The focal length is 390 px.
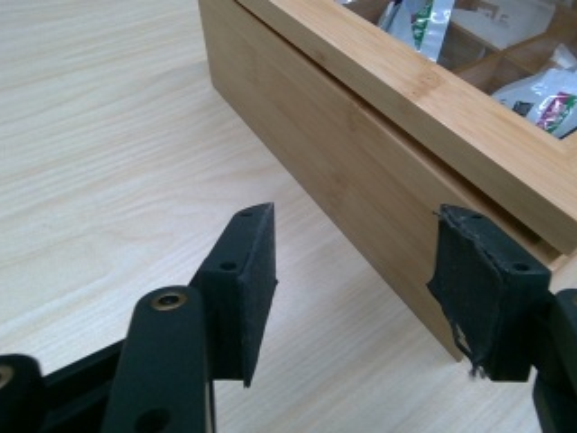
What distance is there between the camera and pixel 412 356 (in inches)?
6.25

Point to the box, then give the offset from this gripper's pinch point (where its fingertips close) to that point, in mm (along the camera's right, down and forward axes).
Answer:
(366, 136), offset (9, -38, 33)

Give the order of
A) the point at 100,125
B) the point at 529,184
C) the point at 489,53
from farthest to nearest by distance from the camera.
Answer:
the point at 100,125, the point at 489,53, the point at 529,184

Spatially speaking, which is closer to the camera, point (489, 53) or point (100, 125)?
point (489, 53)

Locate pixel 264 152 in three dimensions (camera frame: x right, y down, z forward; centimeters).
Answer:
(-1.4, -3.8, 23.4)

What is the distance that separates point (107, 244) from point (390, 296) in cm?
13.6

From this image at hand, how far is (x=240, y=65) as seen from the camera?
0.219m

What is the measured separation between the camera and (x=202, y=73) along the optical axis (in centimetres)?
28.6

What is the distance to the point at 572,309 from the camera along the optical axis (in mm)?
61

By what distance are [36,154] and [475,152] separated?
0.767 ft

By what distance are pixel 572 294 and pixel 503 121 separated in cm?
6.4

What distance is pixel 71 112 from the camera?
0.846 ft

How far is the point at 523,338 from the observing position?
7.1cm

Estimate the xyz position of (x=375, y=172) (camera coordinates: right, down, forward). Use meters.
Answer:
(0.034, -0.017, 0.150)

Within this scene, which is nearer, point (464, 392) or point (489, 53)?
point (464, 392)

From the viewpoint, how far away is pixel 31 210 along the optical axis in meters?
0.209

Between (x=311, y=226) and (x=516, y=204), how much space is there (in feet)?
0.369

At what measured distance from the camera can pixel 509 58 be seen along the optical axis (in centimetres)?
16.4
